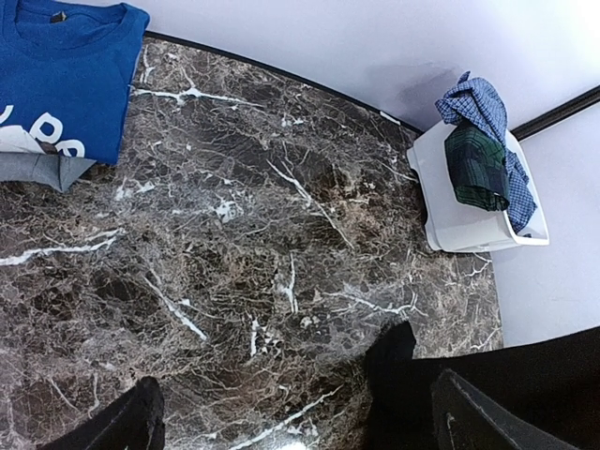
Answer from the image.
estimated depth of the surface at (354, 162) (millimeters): 506
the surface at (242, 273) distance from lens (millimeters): 342
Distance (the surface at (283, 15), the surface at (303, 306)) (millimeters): 399
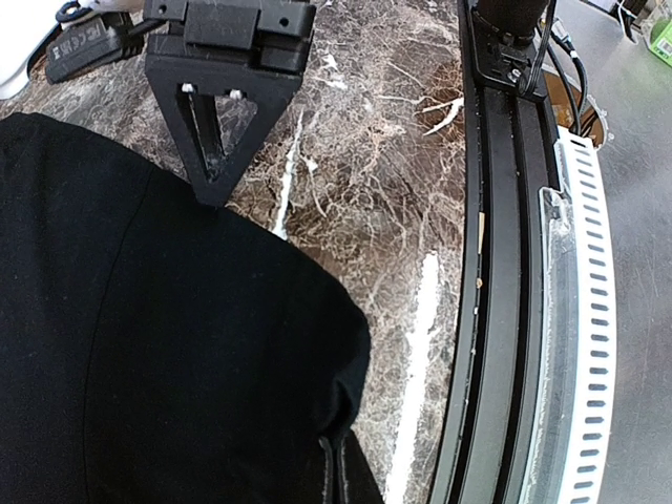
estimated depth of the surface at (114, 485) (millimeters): 147
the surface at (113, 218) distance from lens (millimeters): 200
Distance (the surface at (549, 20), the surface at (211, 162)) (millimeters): 309
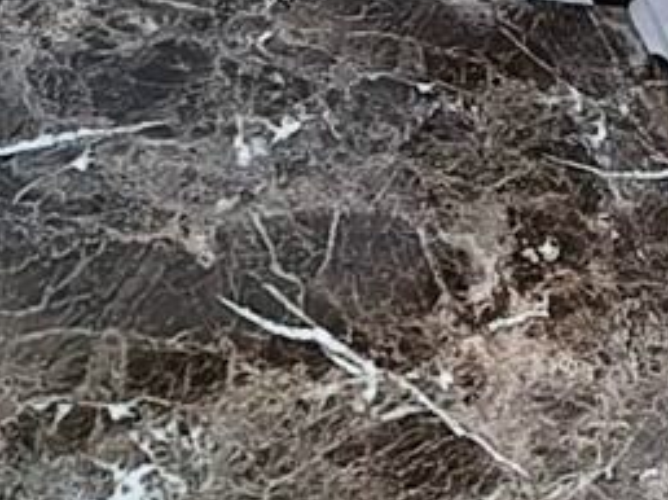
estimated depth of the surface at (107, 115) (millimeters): 392
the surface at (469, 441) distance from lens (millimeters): 406
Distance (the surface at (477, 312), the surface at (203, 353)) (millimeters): 146
